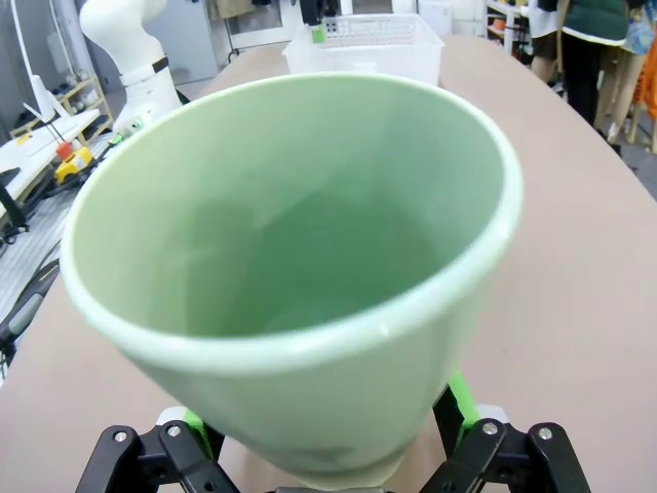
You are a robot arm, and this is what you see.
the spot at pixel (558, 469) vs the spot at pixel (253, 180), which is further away spot at pixel (253, 180)
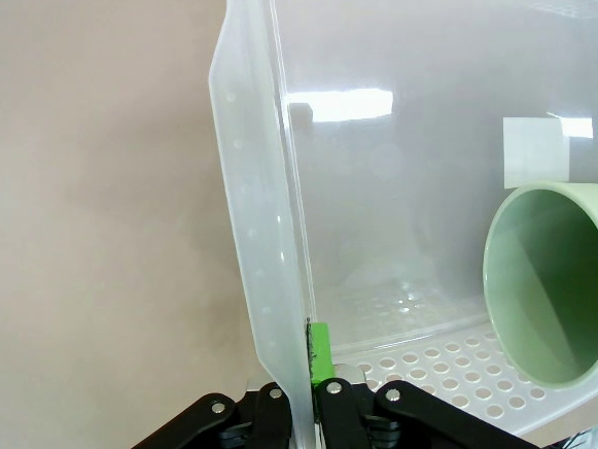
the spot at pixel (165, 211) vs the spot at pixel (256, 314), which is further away spot at pixel (165, 211)
